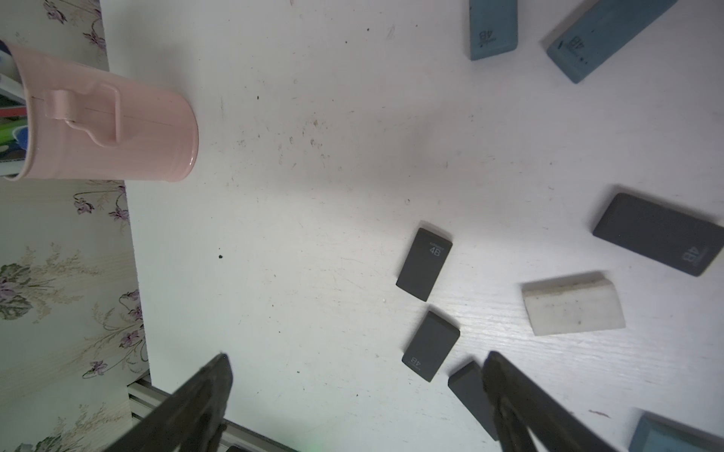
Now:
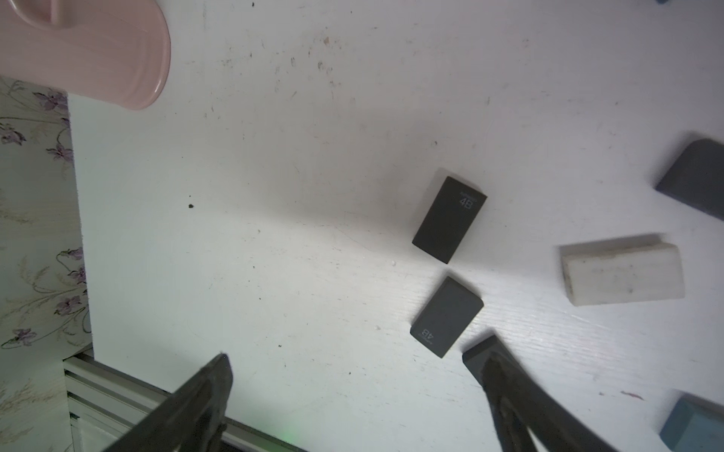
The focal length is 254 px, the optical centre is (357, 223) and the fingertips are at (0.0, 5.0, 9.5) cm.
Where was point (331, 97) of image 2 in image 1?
[322, 166]
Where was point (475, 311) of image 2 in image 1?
[454, 340]
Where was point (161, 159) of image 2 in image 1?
[196, 219]
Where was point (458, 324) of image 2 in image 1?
[441, 352]
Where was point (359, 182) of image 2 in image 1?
[351, 234]
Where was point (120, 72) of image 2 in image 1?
[162, 160]
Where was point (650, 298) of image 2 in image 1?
[597, 328]
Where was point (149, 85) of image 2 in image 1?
[184, 163]
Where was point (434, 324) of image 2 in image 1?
[420, 353]
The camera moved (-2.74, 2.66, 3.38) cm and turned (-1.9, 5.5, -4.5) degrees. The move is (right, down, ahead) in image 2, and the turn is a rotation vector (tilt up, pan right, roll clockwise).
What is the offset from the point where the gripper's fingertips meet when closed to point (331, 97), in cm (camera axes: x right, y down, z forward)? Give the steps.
Match in image 1: (322, 166)
Lens distortion: small
Corrected for the turn = (322, 166) rotated by (1.9, -5.5, 4.5) degrees = (301, 152)
Disparity in y = 152 - 97 = 55 px
Pixels from centre = 152 - 223 = -71 px
Depth = (focal length * move down - pixels from centre * move ahead) / disparity = (254 * 2.66 - (-71) * 3.38) / 55 = (675.64 - (-239.98)) / 55 = 915.62 / 55 = 16.6 cm
Right of the camera ~ -1.7 cm
Down from the camera ~ -7.7 cm
Offset = (right, down, depth) - fingertips = (-1.7, -7.7, 16.6) - (0.0, 5.0, 9.5) = (-1.7, -12.7, 7.1) cm
Between the fingers? no
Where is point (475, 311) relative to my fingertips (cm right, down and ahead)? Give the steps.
Match in image 1: (454, 340)
Lens distortion: small
Corrected for the turn = (454, 340) rotated by (1.9, -5.5, 4.5) degrees = (417, 333)
Disparity in x = 417 - 475 = -58 px
Pixels from centre = 417 - 357 = 60 px
Depth = (focal length * move right - pixels from centre * move ahead) / disparity = (254 * (-2.74) - 60 * 3.38) / (-58) = (-695.96 - 202.8) / (-58) = -898.76 / (-58) = 15.5 cm
Right of the camera ~ 7.2 cm
Down from the camera ~ 5.0 cm
Offset = (right, down, depth) - fingertips = (7.2, 5.0, 15.5) - (0.0, 5.0, 9.5) = (7.2, 0.0, 6.0) cm
Between the fingers? no
